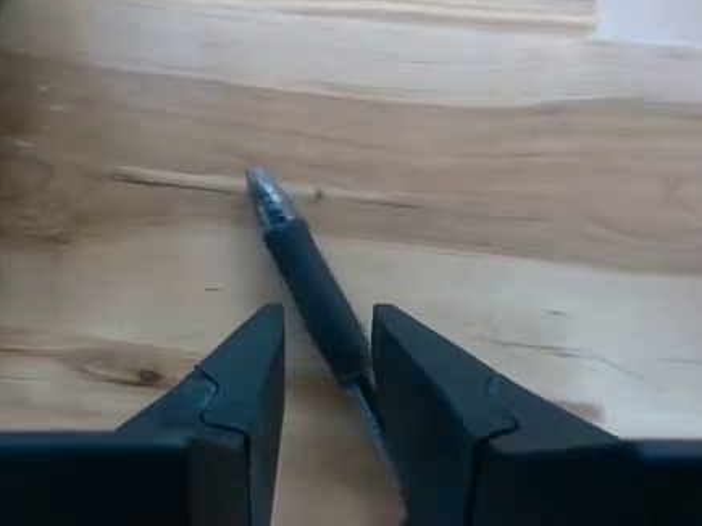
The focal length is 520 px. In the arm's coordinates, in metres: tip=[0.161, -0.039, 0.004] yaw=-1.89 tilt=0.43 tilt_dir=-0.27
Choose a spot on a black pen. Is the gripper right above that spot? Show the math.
Black pen: at (312, 275)
Spot straight below the gripper: (332, 329)
Gap right in the picture: about -0.005 m
Gap up in the picture: about 0.012 m
Picture right, in the arm's axes = (cos(yaw), sin(yaw)) = (cos(-1.89), sin(-1.89)) = (-0.314, -0.949)
Picture up, in the arm's axes = (-sin(yaw), cos(yaw)) = (0.949, -0.314)
Move = gap right * picture right + gap up * picture up = -0.005 * (-0.314, -0.949) + 0.012 * (0.949, -0.314) = (0.013, 0.001) m
Target = tip + move = (0.161, -0.039) + (0.013, 0.001) = (0.174, -0.038) m
Length of the move = sqrt(0.013^2 + 0.001^2) = 0.013 m
Lined up (within 0.02 m)? 0.013 < 0.02, so yes
